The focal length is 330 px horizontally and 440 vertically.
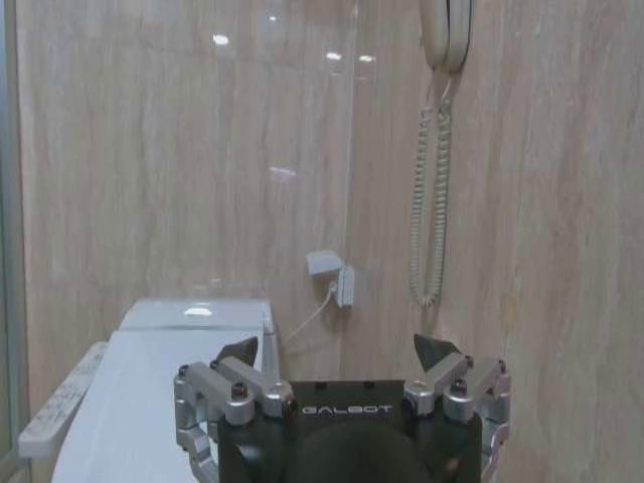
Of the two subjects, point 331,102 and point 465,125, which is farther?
point 331,102

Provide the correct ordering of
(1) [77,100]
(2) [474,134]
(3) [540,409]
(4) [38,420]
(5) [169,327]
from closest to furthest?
(3) [540,409], (2) [474,134], (4) [38,420], (5) [169,327], (1) [77,100]

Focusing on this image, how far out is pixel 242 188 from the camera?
113.9cm

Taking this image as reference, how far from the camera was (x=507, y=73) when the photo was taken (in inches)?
18.30

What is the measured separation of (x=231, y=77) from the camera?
3.620 feet

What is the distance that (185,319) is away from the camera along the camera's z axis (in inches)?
35.43

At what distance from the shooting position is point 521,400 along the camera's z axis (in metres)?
0.41

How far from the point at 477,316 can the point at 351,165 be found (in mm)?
794

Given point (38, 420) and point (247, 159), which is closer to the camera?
point (38, 420)

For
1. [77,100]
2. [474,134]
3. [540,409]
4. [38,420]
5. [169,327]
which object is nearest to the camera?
[540,409]

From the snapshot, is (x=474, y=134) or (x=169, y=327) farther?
(x=169, y=327)

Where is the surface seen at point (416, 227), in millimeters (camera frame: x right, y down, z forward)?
(179, -27, 639)

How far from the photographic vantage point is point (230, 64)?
1.11m

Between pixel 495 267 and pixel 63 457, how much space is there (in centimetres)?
78.3

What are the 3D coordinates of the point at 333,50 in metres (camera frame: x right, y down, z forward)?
(0.030, -0.541, 1.190)

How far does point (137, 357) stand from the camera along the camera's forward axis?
77.7cm

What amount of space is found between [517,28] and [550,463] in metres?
0.42

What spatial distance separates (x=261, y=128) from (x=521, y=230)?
2.981ft

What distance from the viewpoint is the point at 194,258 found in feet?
3.71

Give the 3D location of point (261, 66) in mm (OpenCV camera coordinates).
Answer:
(-225, -472, 1131)

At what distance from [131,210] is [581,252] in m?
1.19

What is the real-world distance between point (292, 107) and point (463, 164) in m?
0.75

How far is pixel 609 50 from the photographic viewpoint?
12.80 inches
